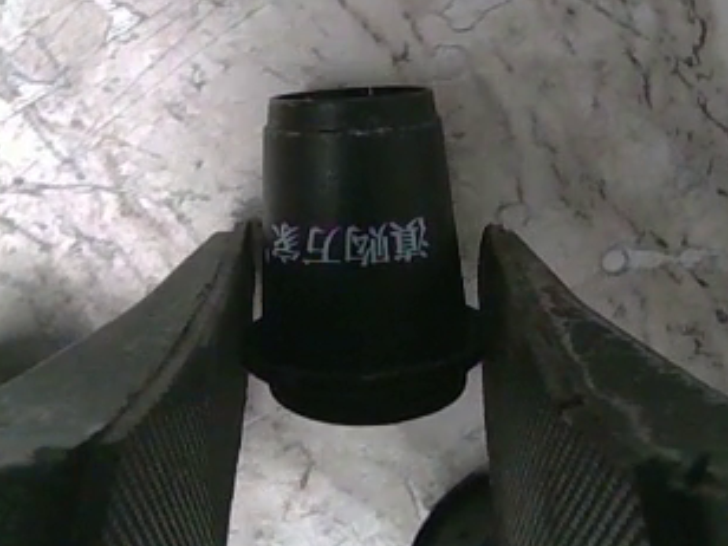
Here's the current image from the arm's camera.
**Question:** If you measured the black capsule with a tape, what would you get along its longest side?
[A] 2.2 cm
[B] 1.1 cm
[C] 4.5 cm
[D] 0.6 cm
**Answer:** [C]

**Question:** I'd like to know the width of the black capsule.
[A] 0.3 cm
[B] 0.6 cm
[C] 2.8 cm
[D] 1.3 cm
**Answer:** [C]

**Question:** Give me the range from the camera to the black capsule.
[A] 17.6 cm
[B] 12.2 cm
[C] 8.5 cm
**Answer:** [B]

